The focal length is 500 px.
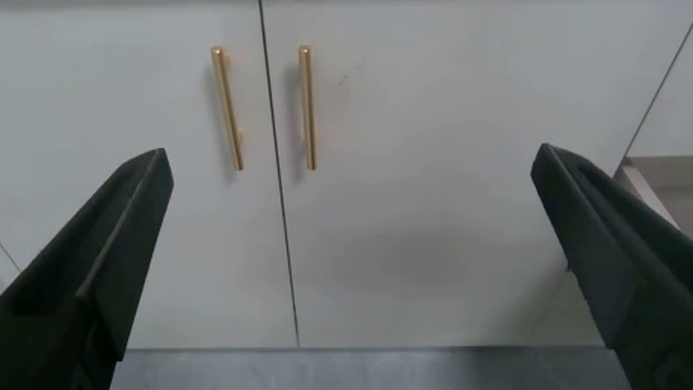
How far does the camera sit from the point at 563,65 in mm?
474

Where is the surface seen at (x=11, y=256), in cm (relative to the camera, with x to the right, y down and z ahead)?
(-45.1, 8.2, 63.2)

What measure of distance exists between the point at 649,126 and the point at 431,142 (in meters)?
0.23

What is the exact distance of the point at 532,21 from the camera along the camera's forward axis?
437mm

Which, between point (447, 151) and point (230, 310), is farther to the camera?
point (230, 310)

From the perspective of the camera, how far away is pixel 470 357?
949 mm

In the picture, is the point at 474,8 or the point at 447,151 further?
the point at 447,151

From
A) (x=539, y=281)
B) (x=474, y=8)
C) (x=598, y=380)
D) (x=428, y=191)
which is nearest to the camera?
(x=474, y=8)

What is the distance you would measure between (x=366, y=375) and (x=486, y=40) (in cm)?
67.2

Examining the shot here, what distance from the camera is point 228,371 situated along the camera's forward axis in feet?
2.98

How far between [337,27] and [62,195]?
1.247 ft

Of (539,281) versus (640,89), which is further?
(539,281)

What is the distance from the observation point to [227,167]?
54.2 centimetres

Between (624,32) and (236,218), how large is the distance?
0.45m

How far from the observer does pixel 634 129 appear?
1.775 feet

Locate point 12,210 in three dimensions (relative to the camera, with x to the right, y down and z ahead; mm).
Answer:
(-406, 19, 570)

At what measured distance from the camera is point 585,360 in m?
0.95

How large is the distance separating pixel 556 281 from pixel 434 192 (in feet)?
0.93

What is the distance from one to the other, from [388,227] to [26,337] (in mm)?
572

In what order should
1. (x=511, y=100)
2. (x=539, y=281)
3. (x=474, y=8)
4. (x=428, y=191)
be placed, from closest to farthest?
(x=474, y=8) → (x=511, y=100) → (x=428, y=191) → (x=539, y=281)

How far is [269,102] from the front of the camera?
48.1 centimetres

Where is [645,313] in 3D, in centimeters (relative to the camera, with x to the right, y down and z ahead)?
(5.1, 2.0, 8.7)

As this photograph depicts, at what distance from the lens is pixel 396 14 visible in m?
0.42
